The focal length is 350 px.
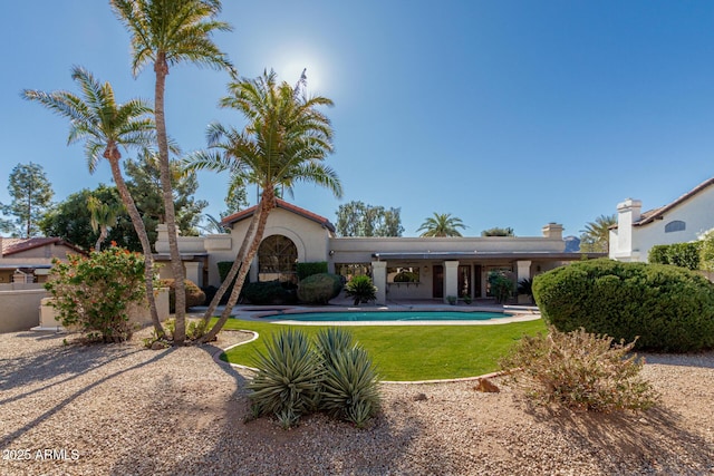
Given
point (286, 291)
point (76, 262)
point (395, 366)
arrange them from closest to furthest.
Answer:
point (395, 366) → point (76, 262) → point (286, 291)

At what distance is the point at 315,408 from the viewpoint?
514 cm

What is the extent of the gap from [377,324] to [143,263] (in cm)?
868

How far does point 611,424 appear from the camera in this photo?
4941 mm

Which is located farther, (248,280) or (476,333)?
(248,280)

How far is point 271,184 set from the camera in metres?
11.3

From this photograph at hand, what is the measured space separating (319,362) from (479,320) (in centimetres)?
1206

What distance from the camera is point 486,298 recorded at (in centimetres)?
2736

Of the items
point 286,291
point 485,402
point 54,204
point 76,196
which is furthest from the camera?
point 54,204

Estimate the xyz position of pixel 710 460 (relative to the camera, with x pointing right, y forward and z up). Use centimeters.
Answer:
(438, 428, -277)

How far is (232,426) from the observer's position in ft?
16.0

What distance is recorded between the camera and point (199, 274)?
24.4 meters

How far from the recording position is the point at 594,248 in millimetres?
54812

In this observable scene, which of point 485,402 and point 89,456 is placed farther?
point 485,402

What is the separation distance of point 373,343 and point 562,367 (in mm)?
5813

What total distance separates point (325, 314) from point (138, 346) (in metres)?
10.2

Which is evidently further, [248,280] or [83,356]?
[248,280]

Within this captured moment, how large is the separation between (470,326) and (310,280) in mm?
11717

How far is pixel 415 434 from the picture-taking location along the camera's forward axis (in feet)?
15.5

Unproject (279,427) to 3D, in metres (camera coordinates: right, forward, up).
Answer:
(-1.08, 4.81, -2.64)

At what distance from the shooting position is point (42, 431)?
4.80 metres

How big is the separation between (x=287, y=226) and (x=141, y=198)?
2119 centimetres

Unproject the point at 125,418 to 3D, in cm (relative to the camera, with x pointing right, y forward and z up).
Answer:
(-347, 518, -271)
